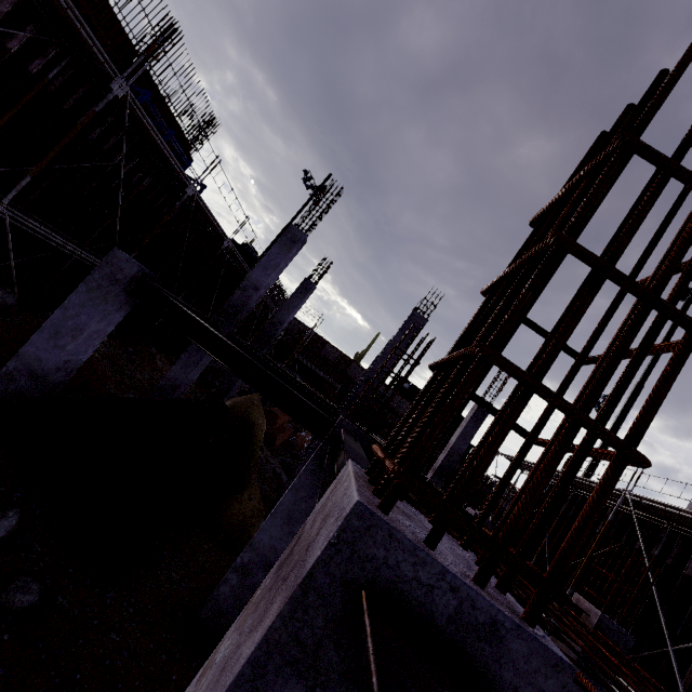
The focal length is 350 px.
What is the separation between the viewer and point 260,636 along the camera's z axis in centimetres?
79

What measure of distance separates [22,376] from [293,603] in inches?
285

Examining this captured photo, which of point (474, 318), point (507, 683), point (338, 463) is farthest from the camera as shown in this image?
point (338, 463)

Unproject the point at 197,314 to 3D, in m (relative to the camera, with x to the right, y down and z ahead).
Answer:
(-4.06, -0.87, 9.45)

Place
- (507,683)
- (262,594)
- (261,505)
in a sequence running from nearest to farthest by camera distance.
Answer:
1. (507,683)
2. (262,594)
3. (261,505)

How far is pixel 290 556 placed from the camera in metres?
1.14

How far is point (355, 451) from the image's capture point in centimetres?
366

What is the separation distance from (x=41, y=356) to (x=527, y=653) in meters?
7.48

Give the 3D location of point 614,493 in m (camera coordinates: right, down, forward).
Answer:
(8.40, 4.62, 10.82)

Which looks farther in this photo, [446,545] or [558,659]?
[446,545]

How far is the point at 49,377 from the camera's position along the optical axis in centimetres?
591

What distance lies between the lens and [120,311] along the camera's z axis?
6391mm

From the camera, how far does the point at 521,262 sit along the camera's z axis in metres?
1.15

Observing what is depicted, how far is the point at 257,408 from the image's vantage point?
12383mm

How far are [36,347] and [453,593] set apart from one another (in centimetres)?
745

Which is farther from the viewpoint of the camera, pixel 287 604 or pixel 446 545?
pixel 446 545

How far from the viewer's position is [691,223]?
1.03 metres

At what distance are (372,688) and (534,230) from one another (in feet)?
5.25

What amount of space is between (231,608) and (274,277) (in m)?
8.98

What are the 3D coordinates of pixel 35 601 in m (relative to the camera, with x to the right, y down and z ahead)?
(-3.53, 2.90, 3.92)

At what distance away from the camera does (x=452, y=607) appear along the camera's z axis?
30.8 inches

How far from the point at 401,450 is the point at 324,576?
0.40 m

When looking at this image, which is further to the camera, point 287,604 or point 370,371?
point 370,371
